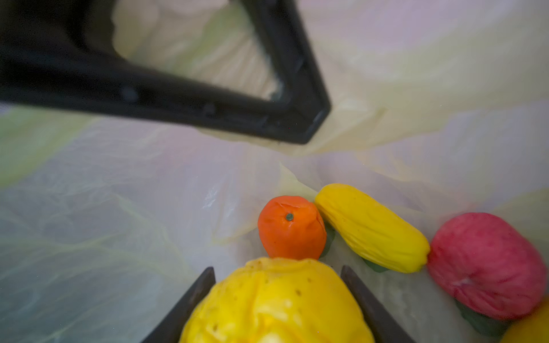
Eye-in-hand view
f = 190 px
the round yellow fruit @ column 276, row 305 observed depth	6cm
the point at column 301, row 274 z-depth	7cm
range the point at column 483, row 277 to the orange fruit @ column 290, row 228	15cm
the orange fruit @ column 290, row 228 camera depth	19cm
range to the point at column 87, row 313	23cm
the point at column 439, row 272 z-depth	16cm
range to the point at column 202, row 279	8cm
